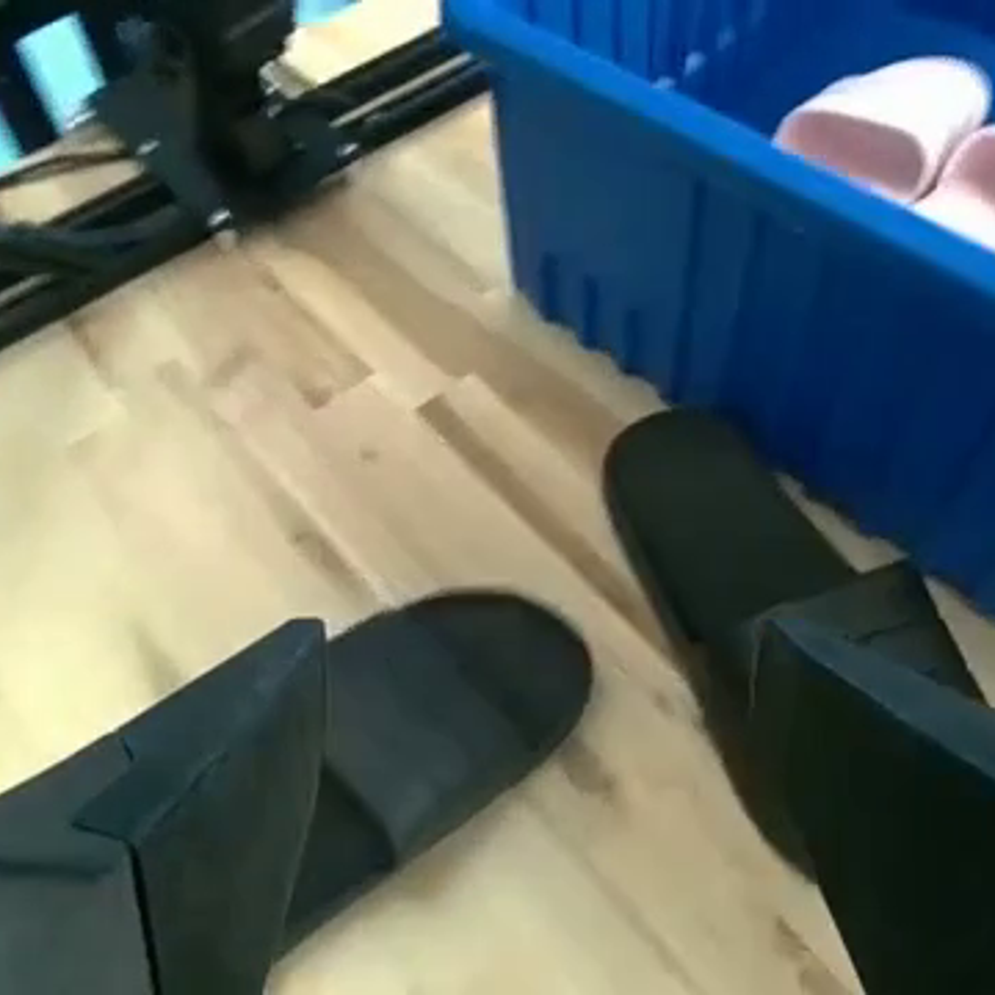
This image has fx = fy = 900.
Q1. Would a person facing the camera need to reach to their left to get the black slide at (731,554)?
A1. Yes

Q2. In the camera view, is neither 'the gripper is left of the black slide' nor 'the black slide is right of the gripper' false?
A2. Yes

